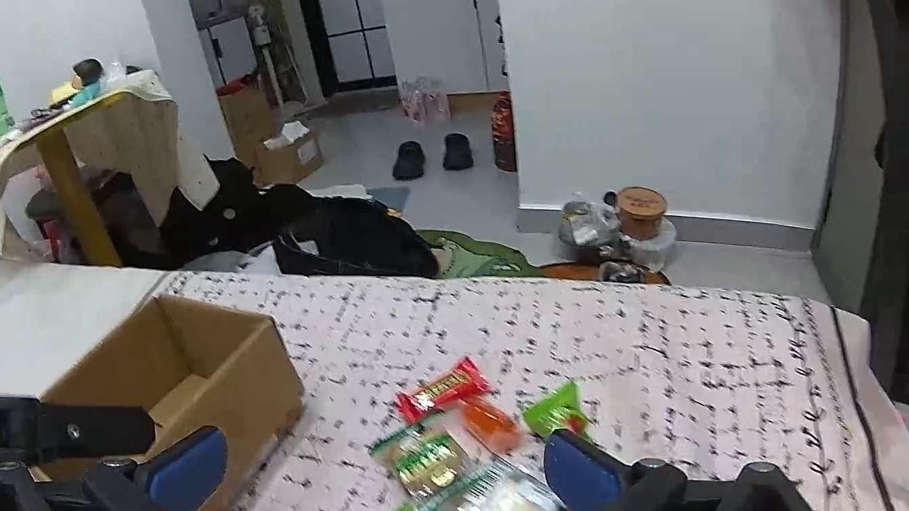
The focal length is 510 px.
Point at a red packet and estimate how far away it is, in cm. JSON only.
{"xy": [463, 381], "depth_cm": 40.1}
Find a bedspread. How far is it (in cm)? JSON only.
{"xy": [705, 381], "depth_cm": 34.1}
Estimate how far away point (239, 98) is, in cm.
191.9
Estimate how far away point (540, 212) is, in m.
1.415
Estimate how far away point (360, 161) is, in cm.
218.3
